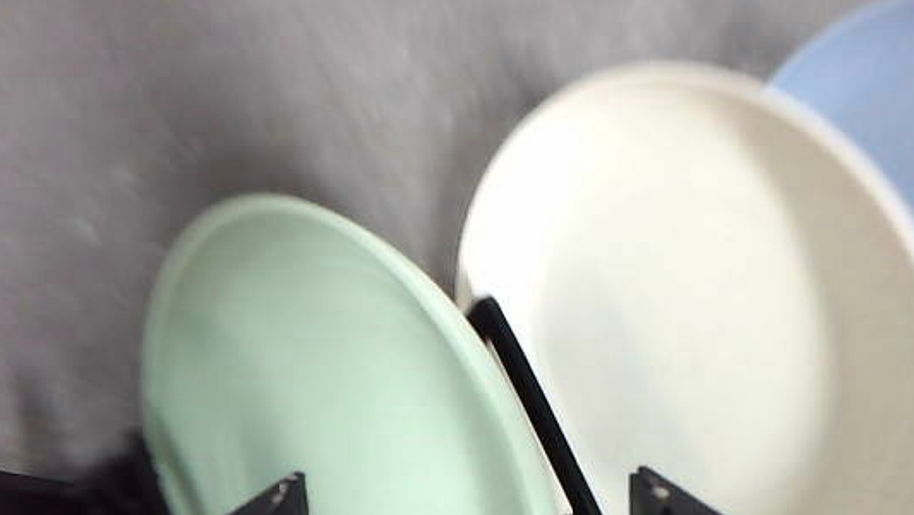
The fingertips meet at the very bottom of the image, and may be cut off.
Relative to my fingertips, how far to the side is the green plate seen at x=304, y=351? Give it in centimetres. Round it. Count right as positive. -6
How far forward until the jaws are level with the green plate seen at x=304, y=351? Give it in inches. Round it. 5
